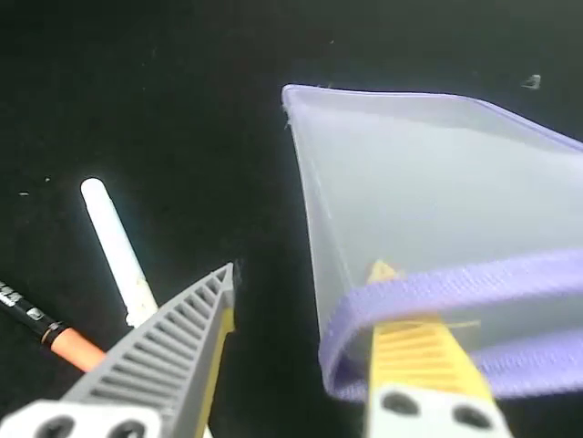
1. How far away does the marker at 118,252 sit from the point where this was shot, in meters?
0.207 meters.
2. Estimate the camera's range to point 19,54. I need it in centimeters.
26.5 centimeters.
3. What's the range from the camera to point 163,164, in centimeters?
24.5 centimeters.
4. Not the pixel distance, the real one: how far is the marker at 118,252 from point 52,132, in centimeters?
8.9 centimeters.
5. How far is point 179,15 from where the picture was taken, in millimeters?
319 millimeters.
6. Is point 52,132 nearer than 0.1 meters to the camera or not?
No.
